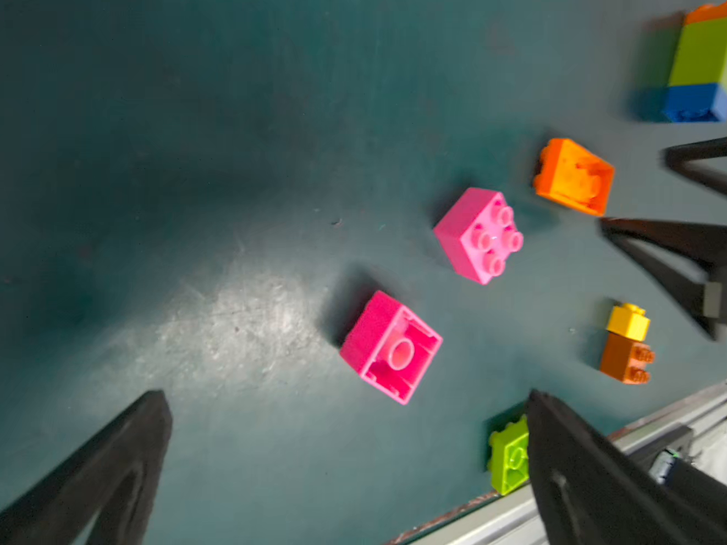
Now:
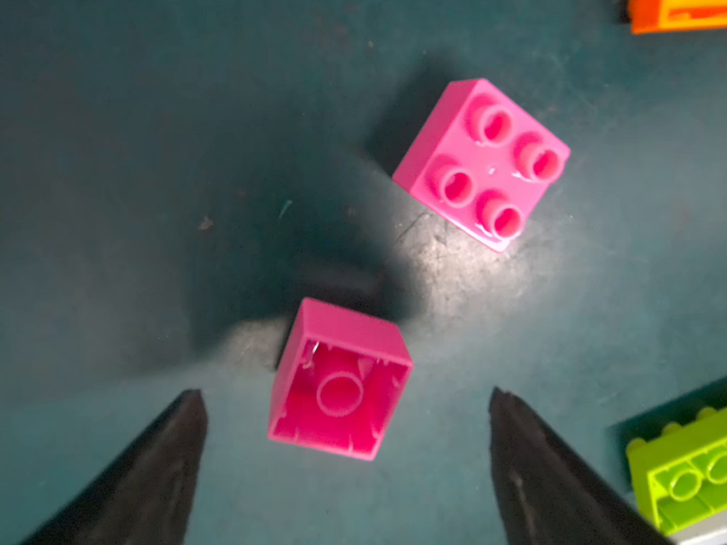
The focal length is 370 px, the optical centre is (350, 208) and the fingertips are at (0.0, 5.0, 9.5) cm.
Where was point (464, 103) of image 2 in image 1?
[491, 200]
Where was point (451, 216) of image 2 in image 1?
[474, 256]
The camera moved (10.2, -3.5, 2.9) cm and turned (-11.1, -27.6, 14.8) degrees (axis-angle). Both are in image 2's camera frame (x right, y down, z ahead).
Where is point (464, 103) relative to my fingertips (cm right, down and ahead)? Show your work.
Same point in image 1: (491, 200)
Lens distortion: small
With the camera's turn undone = (491, 200) rotated by (11.1, 27.6, -14.8) degrees = (756, 24)
Shift in x = 756 - 464 = 292 px
Pixels from centre = 756 - 350 = 406 px
Depth = (focal length * move right - pixels from centre * move ahead) / shift = (370 * 10.2 - 406 * 2.9) / 292 = (3774 - 1177.4) / 292 = 2596.6 / 292 = 8.9 cm
Right of the camera = (x - centre x) * depth / focal length = (464 - 350) * 8.9 / 370 = 2.7 cm
Down from the camera = (y - centre y) * depth / focal length = (103 - 208) * 8.9 / 370 = -2.5 cm
Offset = (right, down, depth) - fingertips = (2.7, -2.5, 8.9) - (0.0, 5.0, 9.5) = (2.7, -7.5, -0.6) cm
Between the fingers? no
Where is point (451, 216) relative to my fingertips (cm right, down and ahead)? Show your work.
Same point in image 1: (474, 256)
Lens distortion: small
With the camera's turn undone = (474, 256) rotated by (11.1, 27.6, -14.8) degrees = (736, 112)
Shift in x = 736 - 451 = 285 px
Pixels from centre = 736 - 350 = 386 px
Depth = (focal length * move right - pixels from centre * move ahead) / shift = (370 * 10.2 - 386 * 2.9) / 285 = (3774 - 1119.4) / 285 = 2654.6 / 285 = 9.3 cm
Right of the camera = (x - centre x) * depth / focal length = (451 - 350) * 9.3 / 370 = 2.5 cm
Down from the camera = (y - centre y) * depth / focal length = (216 - 208) * 9.3 / 370 = 0.2 cm
Offset = (right, down, depth) - fingertips = (2.5, 0.2, 9.3) - (0.0, 5.0, 9.5) = (2.5, -4.8, -0.2) cm
Between the fingers? no
